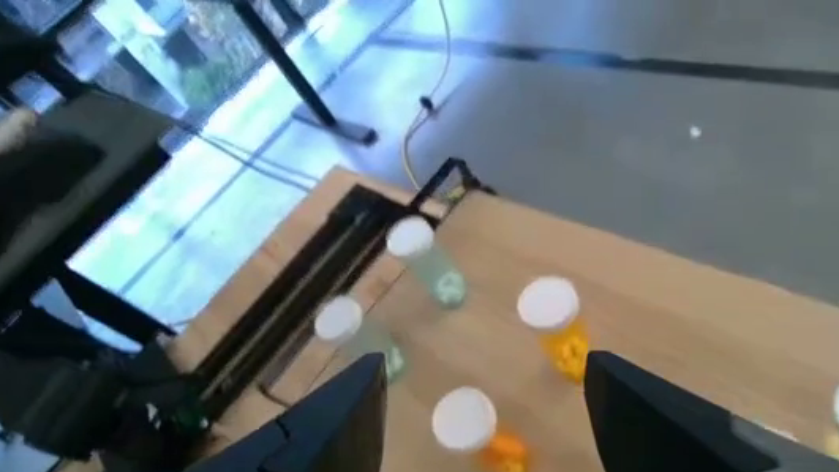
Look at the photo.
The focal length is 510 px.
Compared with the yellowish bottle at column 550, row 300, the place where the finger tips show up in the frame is lower.
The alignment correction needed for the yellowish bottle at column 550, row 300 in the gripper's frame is 36 millimeters right and 30 millimeters down.
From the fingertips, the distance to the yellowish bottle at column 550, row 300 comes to 122 millimeters.
